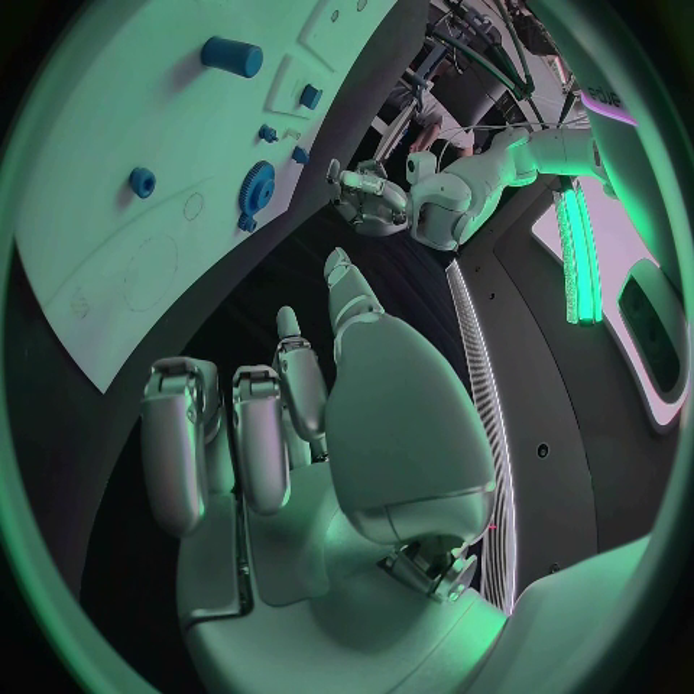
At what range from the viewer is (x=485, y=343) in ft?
5.272

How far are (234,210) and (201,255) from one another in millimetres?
62

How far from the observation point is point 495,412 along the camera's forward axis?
4.128 feet

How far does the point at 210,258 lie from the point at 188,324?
9.8 centimetres

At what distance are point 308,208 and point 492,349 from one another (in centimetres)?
184.3

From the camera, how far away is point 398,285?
4.756 ft

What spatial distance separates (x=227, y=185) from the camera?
0.161m

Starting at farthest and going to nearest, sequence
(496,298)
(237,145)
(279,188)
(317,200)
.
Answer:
(496,298) → (317,200) → (279,188) → (237,145)

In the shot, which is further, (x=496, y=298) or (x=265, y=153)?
(x=496, y=298)

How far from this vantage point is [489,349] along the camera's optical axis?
1.542 m

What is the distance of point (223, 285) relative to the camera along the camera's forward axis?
0.987ft

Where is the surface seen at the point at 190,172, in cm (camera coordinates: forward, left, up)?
(10.4, 12.1, 11.1)

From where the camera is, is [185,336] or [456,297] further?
[456,297]

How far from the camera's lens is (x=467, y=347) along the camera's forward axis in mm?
1761

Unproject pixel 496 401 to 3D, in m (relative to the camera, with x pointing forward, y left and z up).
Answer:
(1.288, -1.284, -0.362)

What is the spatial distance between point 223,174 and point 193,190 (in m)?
0.039

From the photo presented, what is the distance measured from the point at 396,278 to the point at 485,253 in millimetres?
1630

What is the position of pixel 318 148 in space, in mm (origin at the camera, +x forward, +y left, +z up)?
(315, 45, 321)

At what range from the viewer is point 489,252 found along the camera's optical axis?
1978 millimetres

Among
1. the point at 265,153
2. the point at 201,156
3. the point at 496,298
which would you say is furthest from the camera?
the point at 496,298

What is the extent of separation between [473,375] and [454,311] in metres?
0.707

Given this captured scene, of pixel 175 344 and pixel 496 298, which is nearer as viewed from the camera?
pixel 175 344

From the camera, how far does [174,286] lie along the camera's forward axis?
0.163 meters
